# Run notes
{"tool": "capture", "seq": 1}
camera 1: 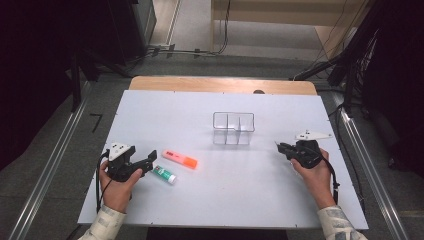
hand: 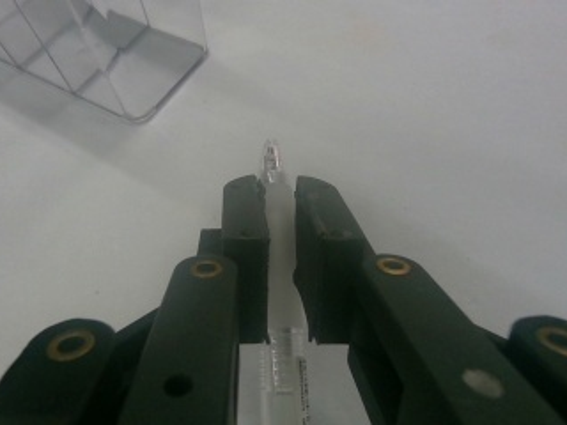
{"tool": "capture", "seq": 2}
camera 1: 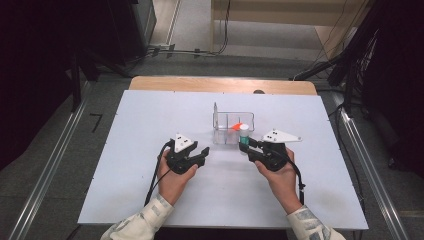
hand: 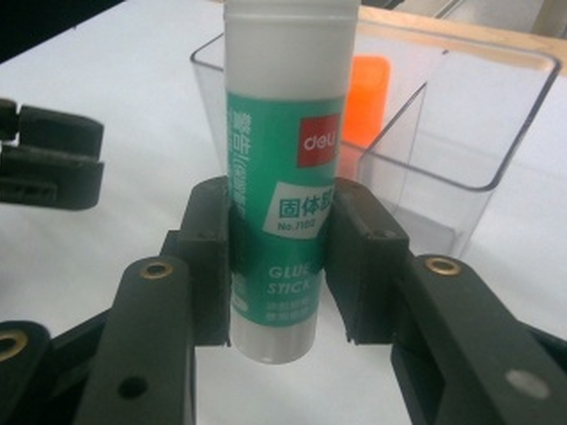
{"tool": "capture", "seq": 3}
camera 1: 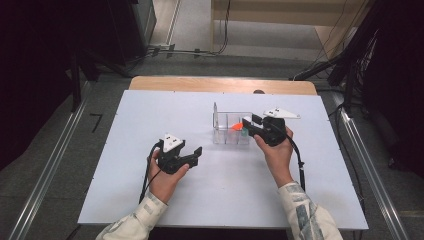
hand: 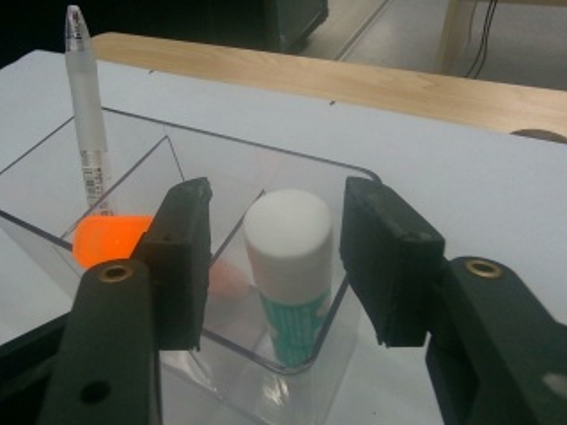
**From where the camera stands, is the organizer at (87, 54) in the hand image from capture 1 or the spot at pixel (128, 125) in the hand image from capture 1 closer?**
Closer: the organizer at (87, 54) in the hand image from capture 1

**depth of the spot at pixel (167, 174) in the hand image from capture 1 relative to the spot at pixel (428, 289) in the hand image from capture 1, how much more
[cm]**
9.3 centimeters.

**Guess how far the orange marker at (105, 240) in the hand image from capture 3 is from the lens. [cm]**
Roughly 9.2 centimeters from the viewpoint.

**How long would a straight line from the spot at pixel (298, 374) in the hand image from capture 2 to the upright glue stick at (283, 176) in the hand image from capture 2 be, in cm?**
About 12.1 centimeters, straight-line.

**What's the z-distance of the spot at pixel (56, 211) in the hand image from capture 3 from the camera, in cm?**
Its depth is about 15.5 centimeters.

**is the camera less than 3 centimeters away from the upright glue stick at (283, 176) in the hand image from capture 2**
no

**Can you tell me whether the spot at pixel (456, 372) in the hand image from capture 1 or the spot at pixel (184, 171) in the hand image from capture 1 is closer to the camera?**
Going with the spot at pixel (456, 372) in the hand image from capture 1.

